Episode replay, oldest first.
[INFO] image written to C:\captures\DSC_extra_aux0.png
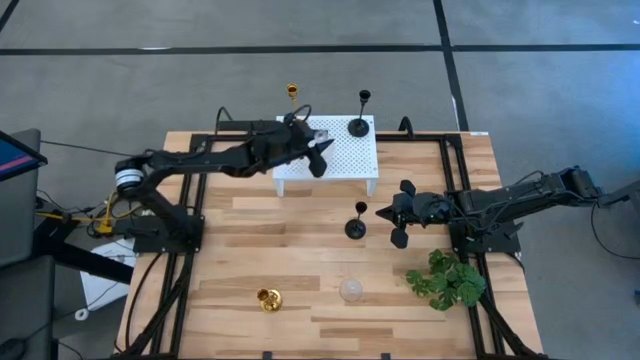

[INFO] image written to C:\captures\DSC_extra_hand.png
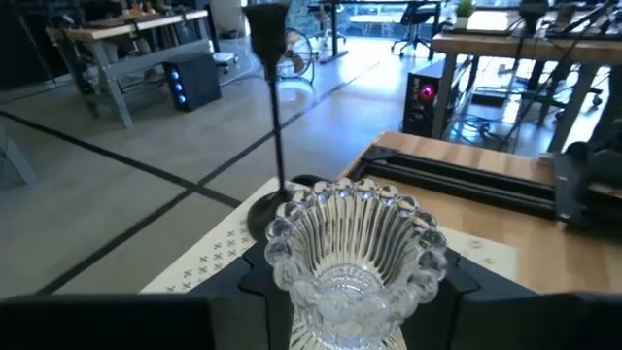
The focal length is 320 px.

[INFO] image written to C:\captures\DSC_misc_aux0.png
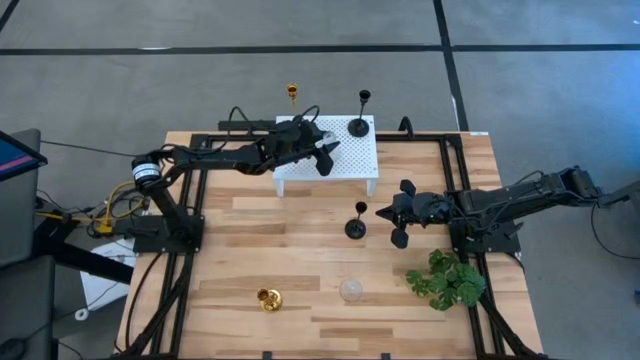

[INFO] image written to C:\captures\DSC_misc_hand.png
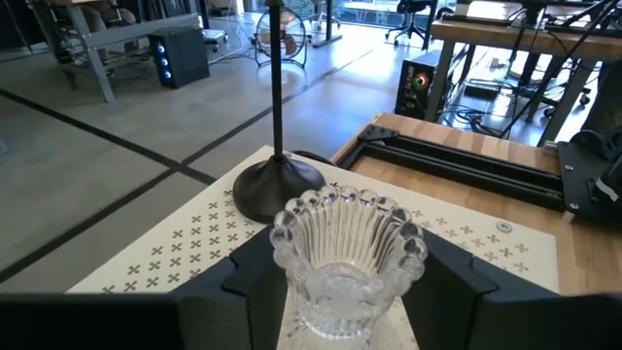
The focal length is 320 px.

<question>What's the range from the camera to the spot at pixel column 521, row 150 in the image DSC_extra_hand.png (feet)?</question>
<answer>7 ft</answer>
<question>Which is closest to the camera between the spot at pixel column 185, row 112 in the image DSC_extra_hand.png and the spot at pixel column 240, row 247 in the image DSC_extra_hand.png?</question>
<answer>The spot at pixel column 240, row 247 in the image DSC_extra_hand.png</answer>
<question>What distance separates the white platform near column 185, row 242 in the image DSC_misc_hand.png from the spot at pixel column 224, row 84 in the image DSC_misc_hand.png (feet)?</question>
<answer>11 ft</answer>
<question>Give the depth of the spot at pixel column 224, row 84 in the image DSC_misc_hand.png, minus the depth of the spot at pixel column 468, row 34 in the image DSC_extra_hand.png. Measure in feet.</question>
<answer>6 ft</answer>
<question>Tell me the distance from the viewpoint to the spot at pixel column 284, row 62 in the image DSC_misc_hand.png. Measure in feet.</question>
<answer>12 ft</answer>
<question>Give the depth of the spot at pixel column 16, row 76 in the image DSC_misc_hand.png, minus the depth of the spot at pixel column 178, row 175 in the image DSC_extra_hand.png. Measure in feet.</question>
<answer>4 ft</answer>
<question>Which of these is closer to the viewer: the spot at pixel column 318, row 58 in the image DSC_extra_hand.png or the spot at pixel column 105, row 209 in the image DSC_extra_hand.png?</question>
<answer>The spot at pixel column 105, row 209 in the image DSC_extra_hand.png</answer>
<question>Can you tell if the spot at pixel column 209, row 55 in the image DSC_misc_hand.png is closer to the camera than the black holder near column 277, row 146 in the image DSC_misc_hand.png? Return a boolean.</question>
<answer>False</answer>
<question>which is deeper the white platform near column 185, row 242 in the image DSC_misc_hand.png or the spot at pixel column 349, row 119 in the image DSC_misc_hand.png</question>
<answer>The spot at pixel column 349, row 119 in the image DSC_misc_hand.png</answer>
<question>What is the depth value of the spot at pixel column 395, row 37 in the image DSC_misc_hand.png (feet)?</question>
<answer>14 ft</answer>
